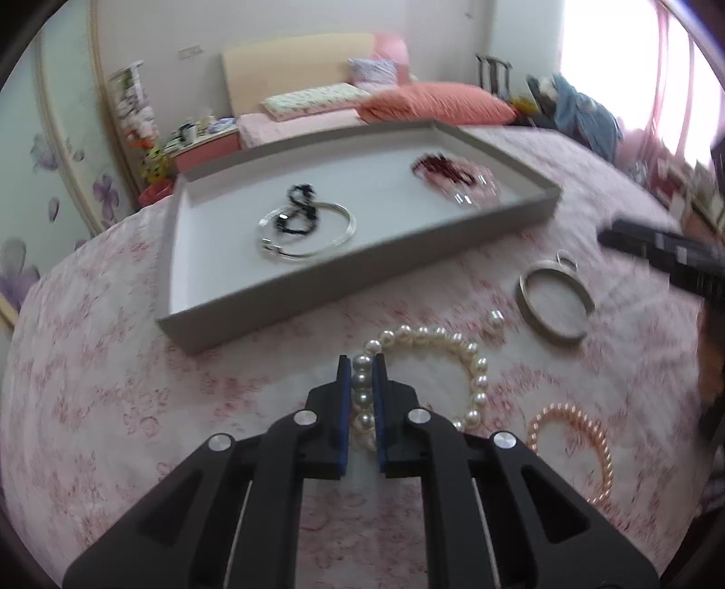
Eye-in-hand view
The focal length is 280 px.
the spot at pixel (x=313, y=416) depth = 3 inches
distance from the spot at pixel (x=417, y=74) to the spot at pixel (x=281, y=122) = 62 inches
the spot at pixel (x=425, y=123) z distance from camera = 12 inches
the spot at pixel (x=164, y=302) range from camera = 5 inches
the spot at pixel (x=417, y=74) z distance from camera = 78 inches
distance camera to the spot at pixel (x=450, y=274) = 7 inches
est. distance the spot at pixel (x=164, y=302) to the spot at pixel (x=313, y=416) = 4 inches
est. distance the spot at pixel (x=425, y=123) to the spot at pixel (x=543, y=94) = 81 inches
